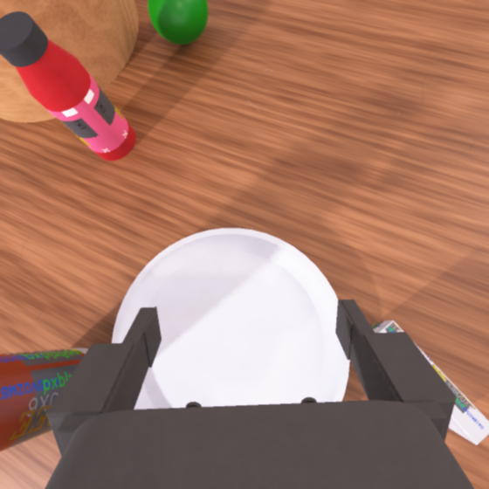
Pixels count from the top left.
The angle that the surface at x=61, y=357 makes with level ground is 90°.
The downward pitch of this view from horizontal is 73°.
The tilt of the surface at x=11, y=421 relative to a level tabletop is 90°.
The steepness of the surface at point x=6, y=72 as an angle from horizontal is 89°.
